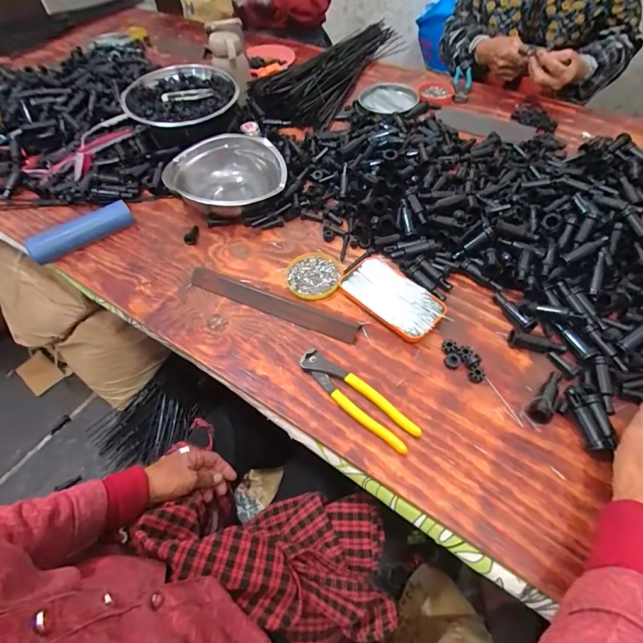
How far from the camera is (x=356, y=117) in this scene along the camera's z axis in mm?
826

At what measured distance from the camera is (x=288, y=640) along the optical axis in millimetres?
474

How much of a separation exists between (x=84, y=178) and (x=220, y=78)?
35.0 centimetres

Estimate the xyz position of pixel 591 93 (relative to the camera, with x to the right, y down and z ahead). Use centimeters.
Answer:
(66.7, -56.5, 90.9)

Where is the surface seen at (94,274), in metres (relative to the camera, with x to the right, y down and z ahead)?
(-0.355, -0.075, 0.607)

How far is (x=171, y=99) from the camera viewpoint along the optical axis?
79.0 centimetres

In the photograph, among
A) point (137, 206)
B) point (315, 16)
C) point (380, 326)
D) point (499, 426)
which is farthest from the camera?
point (315, 16)

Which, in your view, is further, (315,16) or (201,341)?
(315,16)

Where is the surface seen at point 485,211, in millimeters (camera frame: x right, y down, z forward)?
(260, -174, 594)

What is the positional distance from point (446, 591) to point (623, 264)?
81.4cm

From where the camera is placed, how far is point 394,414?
1.464 feet

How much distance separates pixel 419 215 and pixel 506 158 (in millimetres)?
275

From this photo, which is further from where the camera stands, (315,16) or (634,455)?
(315,16)

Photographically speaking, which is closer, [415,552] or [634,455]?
[634,455]

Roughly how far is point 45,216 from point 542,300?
2.770 ft

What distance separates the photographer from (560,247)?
1.799 ft

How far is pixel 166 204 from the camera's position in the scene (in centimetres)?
70.4

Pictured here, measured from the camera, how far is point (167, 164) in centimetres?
71.0

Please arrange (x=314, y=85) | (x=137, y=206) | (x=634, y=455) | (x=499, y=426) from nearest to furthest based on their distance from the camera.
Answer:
1. (x=634, y=455)
2. (x=499, y=426)
3. (x=137, y=206)
4. (x=314, y=85)

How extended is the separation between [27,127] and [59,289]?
35.8cm

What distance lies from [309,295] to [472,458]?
0.297 metres

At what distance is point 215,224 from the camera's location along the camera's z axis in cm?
65.7

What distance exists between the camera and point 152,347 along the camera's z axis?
112.2cm
